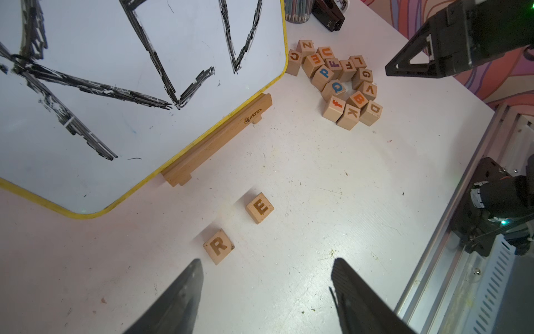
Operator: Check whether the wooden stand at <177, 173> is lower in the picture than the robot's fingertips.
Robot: No.
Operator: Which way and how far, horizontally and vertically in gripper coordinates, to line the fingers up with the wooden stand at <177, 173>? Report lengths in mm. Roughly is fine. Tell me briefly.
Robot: You'd move 115 millimeters left and 29 millimeters down.
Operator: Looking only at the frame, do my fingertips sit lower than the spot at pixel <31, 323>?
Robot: No.
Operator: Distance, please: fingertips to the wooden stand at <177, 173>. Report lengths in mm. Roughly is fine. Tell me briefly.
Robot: Looks like 187 millimeters.
